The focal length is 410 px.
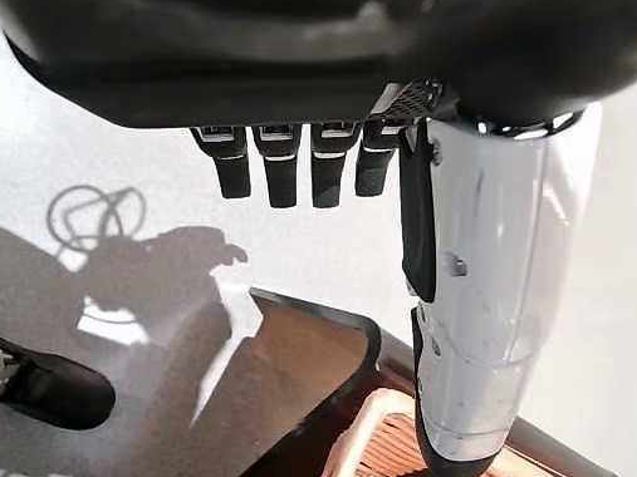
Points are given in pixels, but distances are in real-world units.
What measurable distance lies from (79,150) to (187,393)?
31.5 cm

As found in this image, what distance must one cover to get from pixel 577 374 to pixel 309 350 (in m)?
0.584

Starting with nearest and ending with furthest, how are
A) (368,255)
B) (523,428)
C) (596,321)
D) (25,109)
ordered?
1. (523,428)
2. (25,109)
3. (368,255)
4. (596,321)

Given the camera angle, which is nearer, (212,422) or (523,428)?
(523,428)

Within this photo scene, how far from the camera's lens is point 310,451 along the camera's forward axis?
0.234 meters

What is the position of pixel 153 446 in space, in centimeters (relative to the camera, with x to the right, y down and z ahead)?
(-18.1, 22.9, 44.3)

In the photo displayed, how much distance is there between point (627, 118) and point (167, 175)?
116.5 cm

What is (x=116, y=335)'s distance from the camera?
448mm

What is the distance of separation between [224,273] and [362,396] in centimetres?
33.9

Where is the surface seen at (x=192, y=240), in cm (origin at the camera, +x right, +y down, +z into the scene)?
(-16.0, 0.3, 50.9)

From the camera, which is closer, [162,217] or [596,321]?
[162,217]

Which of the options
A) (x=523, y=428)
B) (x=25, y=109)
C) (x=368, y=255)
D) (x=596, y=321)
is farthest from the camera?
(x=596, y=321)

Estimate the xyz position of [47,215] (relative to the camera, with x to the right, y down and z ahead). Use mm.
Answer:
(-303, -26, 440)

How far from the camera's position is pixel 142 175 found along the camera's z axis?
49.6cm

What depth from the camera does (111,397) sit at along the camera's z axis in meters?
0.421

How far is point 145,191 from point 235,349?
228 mm

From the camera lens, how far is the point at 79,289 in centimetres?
44.1

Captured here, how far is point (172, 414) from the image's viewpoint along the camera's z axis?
0.458 meters

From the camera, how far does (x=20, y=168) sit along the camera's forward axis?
0.437m

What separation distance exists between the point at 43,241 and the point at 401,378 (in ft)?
1.349

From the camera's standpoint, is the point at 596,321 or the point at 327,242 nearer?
the point at 327,242

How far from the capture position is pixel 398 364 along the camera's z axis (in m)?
0.237

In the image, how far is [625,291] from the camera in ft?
3.045
